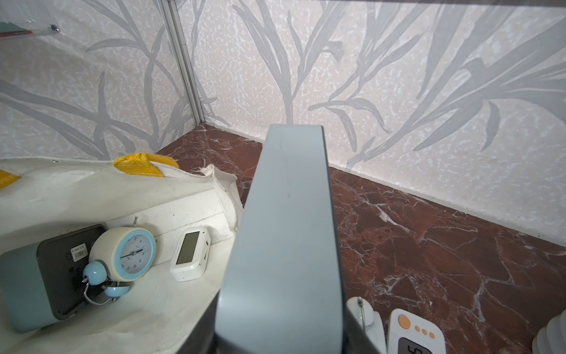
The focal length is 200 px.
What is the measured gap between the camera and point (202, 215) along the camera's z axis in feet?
1.298

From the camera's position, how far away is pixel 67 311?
0.817 feet

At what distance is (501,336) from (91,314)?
2.034 ft

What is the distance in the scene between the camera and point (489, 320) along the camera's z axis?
32.8cm

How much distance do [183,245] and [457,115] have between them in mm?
588

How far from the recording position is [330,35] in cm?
44.9

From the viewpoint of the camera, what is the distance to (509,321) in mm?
327

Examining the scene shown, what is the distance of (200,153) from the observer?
0.626m

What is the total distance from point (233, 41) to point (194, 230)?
484mm

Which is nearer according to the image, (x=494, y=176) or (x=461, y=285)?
(x=461, y=285)

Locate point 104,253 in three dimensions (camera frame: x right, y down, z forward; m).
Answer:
(-0.280, 0.111, 0.302)

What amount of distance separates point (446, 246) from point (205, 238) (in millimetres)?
477

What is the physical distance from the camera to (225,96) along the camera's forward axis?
685 mm

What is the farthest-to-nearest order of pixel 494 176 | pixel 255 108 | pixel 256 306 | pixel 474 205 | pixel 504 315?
pixel 255 108 → pixel 474 205 → pixel 494 176 → pixel 504 315 → pixel 256 306

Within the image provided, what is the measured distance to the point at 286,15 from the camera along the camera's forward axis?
46.4 centimetres

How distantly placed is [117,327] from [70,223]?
0.521 feet

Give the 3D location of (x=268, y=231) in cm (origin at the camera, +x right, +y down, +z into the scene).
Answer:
(-0.6, 2.0, 8.1)

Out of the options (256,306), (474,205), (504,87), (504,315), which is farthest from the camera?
(474,205)

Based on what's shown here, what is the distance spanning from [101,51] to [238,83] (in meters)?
0.346

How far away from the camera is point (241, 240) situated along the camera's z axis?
0.078 metres

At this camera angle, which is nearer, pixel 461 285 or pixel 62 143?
pixel 461 285

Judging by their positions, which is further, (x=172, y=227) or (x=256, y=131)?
(x=256, y=131)

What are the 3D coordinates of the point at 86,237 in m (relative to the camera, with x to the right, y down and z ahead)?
(-0.318, 0.091, 0.310)
